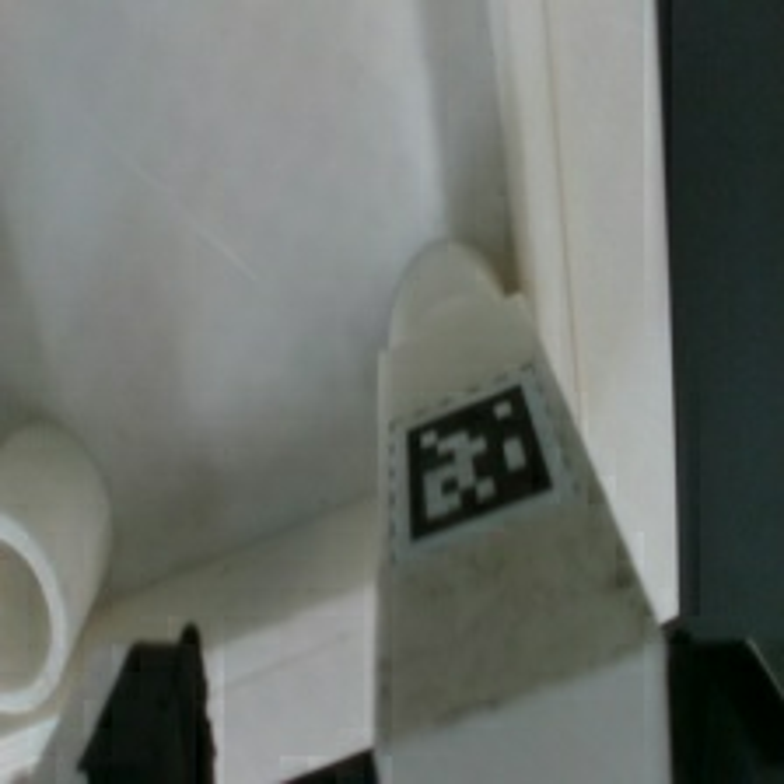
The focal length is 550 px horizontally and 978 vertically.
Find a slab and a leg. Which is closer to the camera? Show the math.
Slab: at (211, 246), depth: about 14.2 cm
Leg: at (474, 491), depth: about 8.3 cm
Compare the depths: 8.3 < 14.2
Closer: leg
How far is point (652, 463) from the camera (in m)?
0.13
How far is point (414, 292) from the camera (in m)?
0.14
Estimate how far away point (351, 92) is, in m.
0.13
